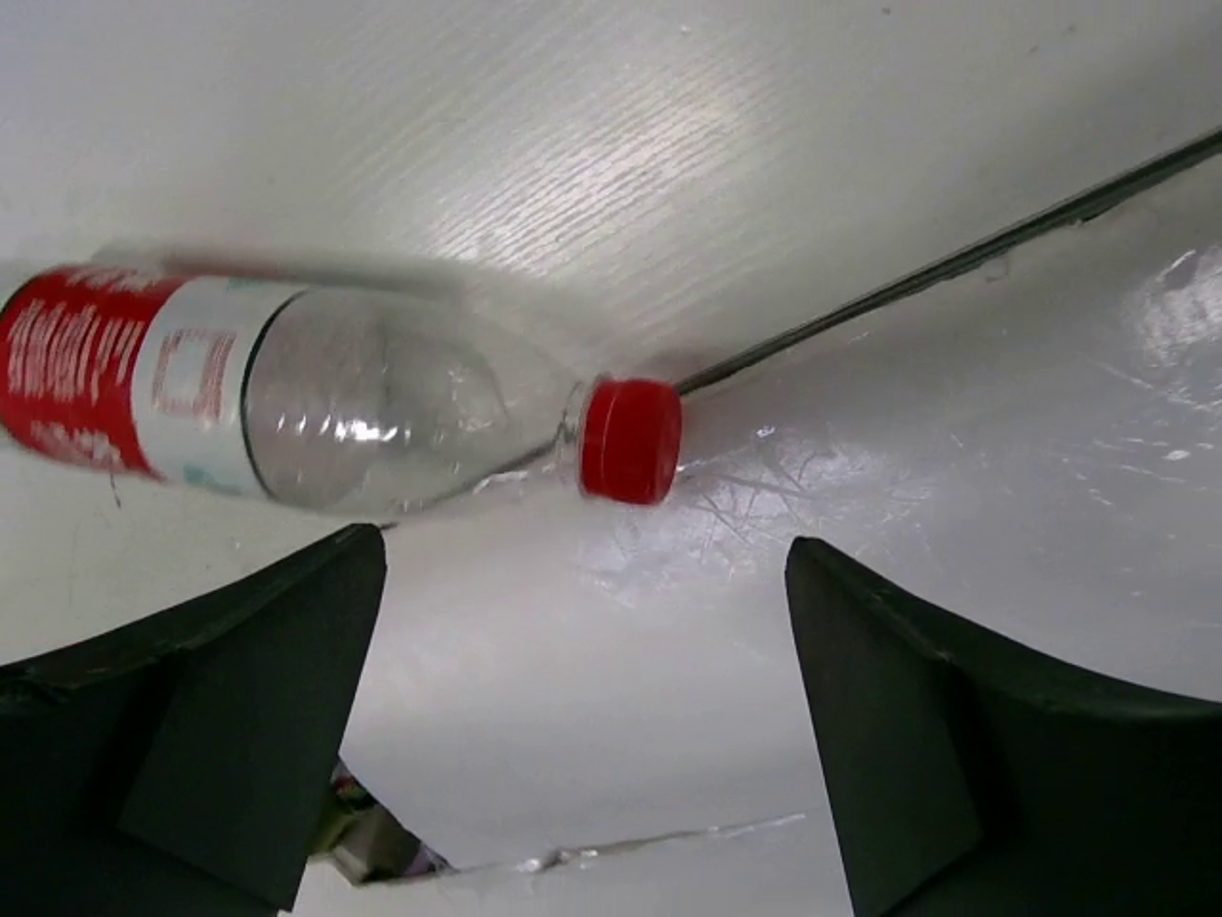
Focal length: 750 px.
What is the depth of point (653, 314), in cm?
20.8
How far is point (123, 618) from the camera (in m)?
0.33
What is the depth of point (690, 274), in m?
0.20
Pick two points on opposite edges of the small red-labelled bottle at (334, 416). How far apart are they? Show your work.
Physical span: about 6.1 cm
Edges: (326, 510), (346, 289)
Span in the image = sqrt((346 - 326)^2 + (510 - 289)^2) = 222 px
